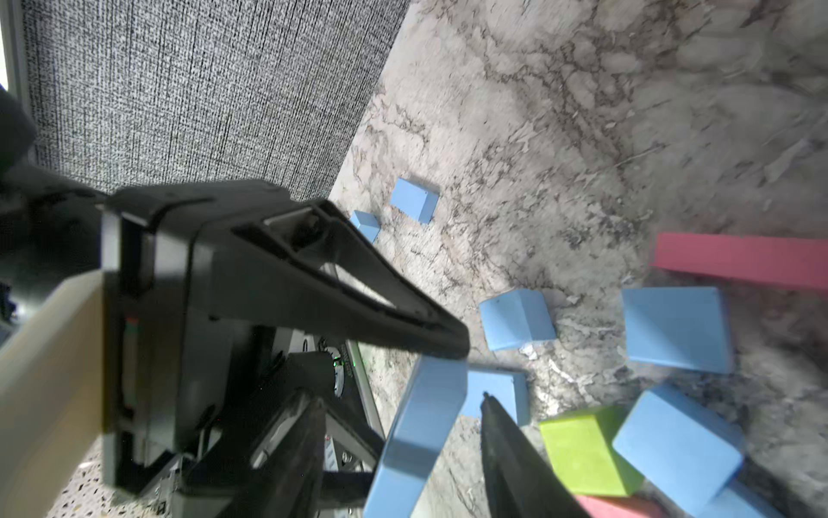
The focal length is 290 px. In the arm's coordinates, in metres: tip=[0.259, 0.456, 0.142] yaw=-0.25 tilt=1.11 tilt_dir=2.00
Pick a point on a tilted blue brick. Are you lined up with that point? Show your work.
Tilted blue brick: at (417, 430)
Going straight down, the gripper lands at: (576, 389)
Offset right in the image ~ 0.009 m (as if seen from straight overhead; perspective puts the point's pixel left of the landing spot)
Offset up in the image ~ -0.002 m
Image right, in the arm's axes = (cos(yaw), sin(yaw)) = (cos(-0.25), sin(-0.25)) = (0.969, -0.247)
Image up, in the arm's axes = (-sin(yaw), cos(yaw)) = (0.247, 0.969)
Move = offset right * image right + offset up * image up = 0.009 * (0.969, -0.247) + (-0.002) * (0.247, 0.969) = (0.008, -0.004) m
Target = tip + move = (0.259, 0.456) + (0.008, -0.004) = (0.267, 0.452) m
Length of the move = sqrt(0.008**2 + (-0.004)**2) = 0.009 m
Lined up (within 0.02 m)? 0.009 < 0.02, so yes
